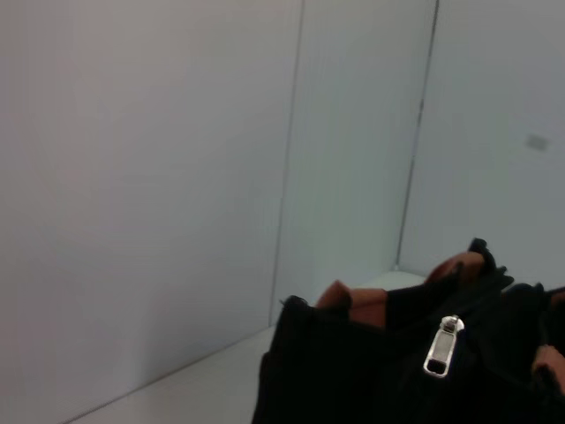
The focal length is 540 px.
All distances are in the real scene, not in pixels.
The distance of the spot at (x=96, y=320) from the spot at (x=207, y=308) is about 5.8 inches.
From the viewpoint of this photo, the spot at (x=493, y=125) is 36.6 inches away.
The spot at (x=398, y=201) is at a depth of 39.5 inches.
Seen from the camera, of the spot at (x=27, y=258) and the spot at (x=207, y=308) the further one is the spot at (x=207, y=308).
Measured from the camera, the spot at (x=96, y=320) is 18.8 inches away.
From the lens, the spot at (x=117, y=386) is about 20.3 inches away.
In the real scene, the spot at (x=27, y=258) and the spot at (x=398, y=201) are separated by 28.6 inches, point to point.
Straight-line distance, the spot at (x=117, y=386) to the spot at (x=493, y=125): 29.0 inches.
